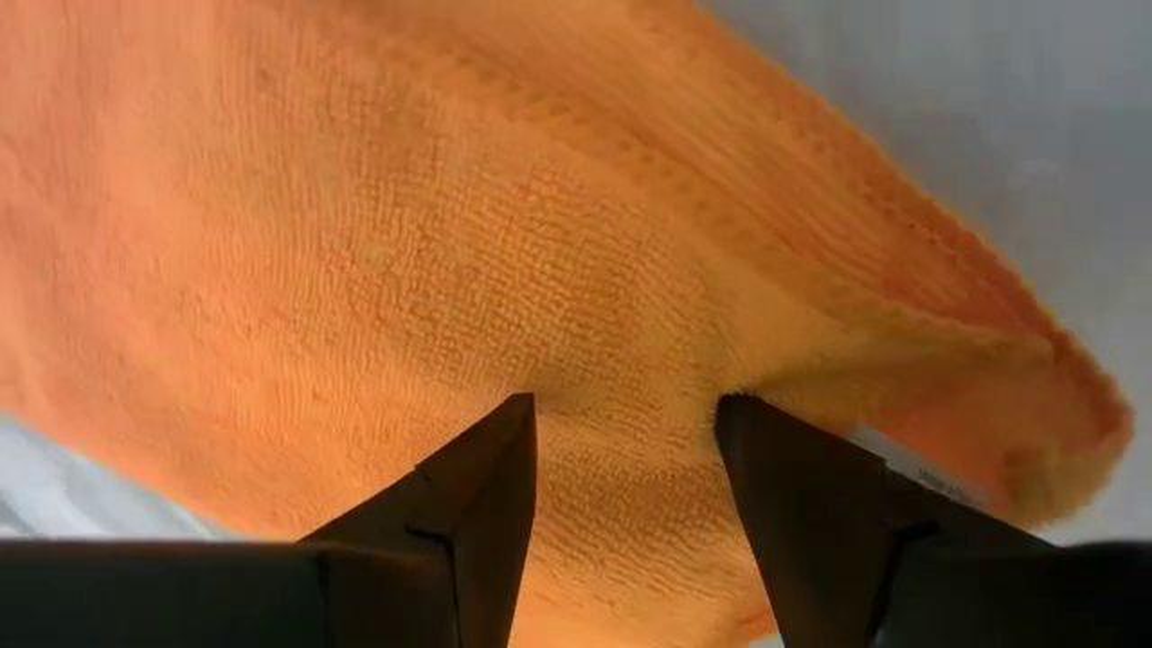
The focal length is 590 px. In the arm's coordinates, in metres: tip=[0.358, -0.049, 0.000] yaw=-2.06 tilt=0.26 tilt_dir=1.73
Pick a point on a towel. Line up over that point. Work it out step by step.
Towel: at (378, 213)
Spot straight below the gripper: (637, 421)
Error right in the image ≈ -0.049 m
Error up in the image ≈ 0.037 m
Image right, in the arm's axes = (cos(yaw), sin(yaw)) = (cos(-2.06), sin(-2.06)) = (-0.470, -0.883)
Image up, in the arm's axes = (-sin(yaw), cos(yaw)) = (0.883, -0.470)
Move = error right · image right + error up · image up = -0.049 · (-0.470, -0.883) + 0.037 · (0.883, -0.470) = (0.056, 0.026) m
New position = tip + move = (0.358, -0.049) + (0.056, 0.026) = (0.414, -0.023) m
Distance to move = √(0.056² + 0.026²) = 0.062 m
Lined up to begin with (within 0.02 m)? 0.062 ≥ 0.02, so no
